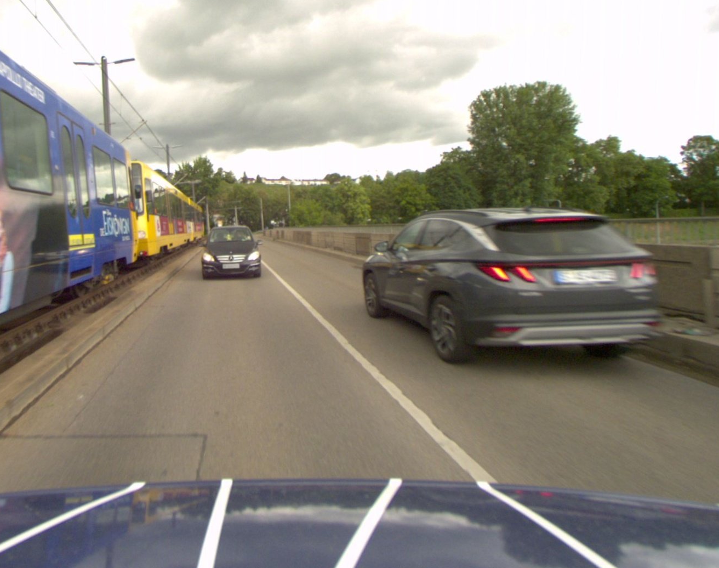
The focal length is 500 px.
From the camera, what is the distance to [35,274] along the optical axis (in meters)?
5.28

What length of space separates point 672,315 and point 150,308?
857 cm

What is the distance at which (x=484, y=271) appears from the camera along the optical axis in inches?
200

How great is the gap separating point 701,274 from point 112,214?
8.98 meters

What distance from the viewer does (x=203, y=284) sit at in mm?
13895

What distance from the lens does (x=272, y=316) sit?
351 inches

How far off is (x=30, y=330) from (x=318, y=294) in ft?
21.3

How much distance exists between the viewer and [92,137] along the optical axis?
825cm

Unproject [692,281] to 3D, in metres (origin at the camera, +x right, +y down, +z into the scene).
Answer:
(2.21, -0.06, 4.29)

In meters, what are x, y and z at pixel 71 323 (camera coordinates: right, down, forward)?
(-4.85, 0.73, 7.57)

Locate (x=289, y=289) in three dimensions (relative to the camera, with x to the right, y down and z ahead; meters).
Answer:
(-1.86, 0.13, 12.43)

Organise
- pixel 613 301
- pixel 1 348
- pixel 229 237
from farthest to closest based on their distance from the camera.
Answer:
pixel 229 237, pixel 1 348, pixel 613 301

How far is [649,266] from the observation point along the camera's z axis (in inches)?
170

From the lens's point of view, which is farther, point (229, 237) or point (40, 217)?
point (229, 237)

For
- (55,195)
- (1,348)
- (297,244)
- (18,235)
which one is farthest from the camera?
(297,244)

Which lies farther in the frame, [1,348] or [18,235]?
[1,348]

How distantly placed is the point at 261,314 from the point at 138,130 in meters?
16.2

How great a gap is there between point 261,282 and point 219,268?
4.06 feet

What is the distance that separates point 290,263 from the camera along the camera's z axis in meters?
19.7

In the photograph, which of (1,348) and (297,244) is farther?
(297,244)

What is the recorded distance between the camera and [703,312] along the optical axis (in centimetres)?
434

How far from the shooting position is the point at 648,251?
4.45 meters

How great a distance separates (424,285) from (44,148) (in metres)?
5.20
